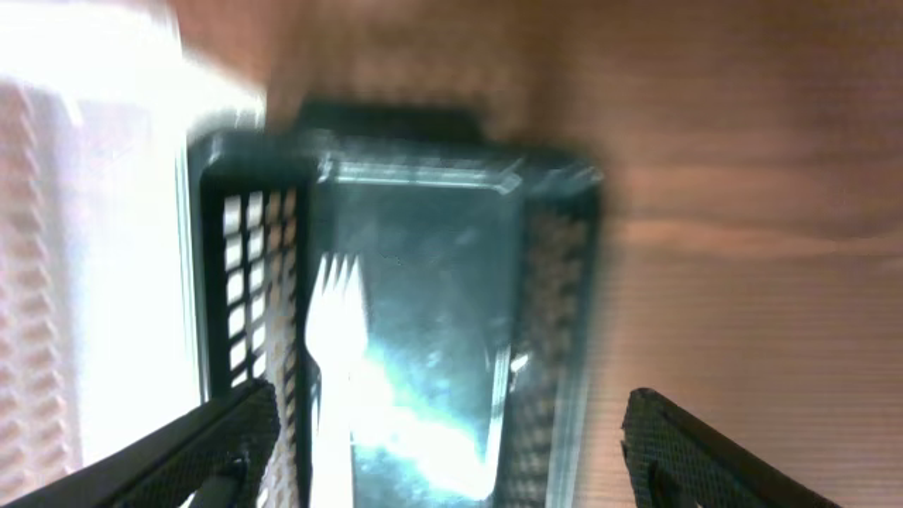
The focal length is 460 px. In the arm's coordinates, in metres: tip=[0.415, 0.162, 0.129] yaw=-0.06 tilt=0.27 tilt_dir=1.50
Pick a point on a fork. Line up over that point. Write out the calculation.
Fork: pixel (336, 312)
Spot straight below the gripper: (447, 281)
Offset right in the image ≈ -0.054 m
Offset up in the image ≈ -0.015 m
Image right, in the arm's axes = (cos(yaw), sin(yaw)) = (cos(-0.06), sin(-0.06)) = (0.998, -0.060)
Image up, in the arm's axes = (-sin(yaw), cos(yaw)) = (0.060, 0.998)
Move = offset right × image right + offset up × image up = -0.054 × (0.998, -0.060) + (-0.015) × (0.060, 0.998) = (-0.055, -0.012) m
New position = tip + move = (0.415, 0.162) + (-0.055, -0.012) = (0.360, 0.150) m
Length of the move = √((-0.055)² + (-0.012)²) = 0.056 m
Lined up before the move (within 0.02 m)? 0.056 ≥ 0.02, so no
